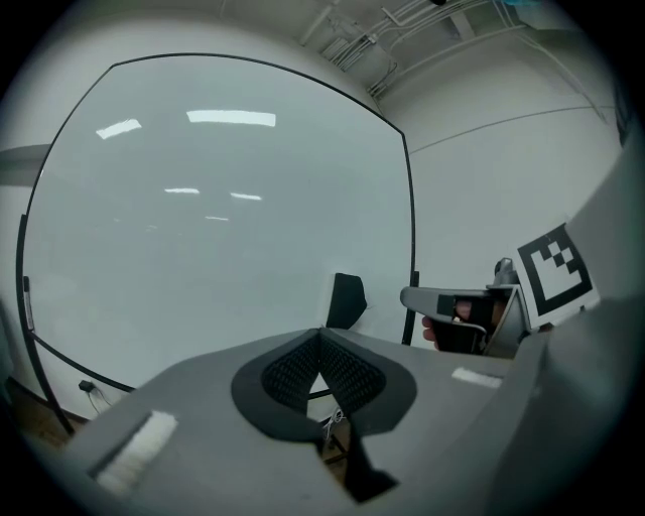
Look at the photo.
(1) Is pixel column 318, row 219 nearer the camera than pixel column 242, row 208 is?
Solution: no
(2) Could you estimate how far pixel column 298, row 211 is from the camera in cm? Round it.
Solution: 28 cm
(3) How much distance separates the camera from pixel column 263, row 201 in cm? Round it.
Solution: 25 cm
